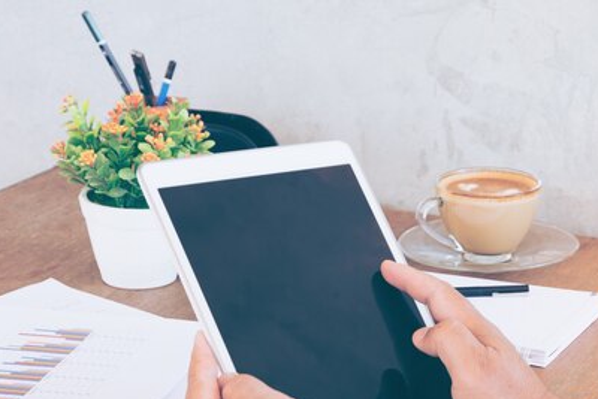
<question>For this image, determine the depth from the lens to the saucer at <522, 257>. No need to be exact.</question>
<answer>147 cm</answer>
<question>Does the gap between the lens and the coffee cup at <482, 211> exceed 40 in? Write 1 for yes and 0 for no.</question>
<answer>1</answer>
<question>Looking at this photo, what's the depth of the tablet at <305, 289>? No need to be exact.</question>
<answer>120 cm</answer>
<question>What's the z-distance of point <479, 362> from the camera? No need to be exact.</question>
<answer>117 cm</answer>
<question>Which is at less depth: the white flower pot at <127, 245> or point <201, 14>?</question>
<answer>The white flower pot at <127, 245></answer>
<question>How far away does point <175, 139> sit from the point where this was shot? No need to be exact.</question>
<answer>141 cm</answer>
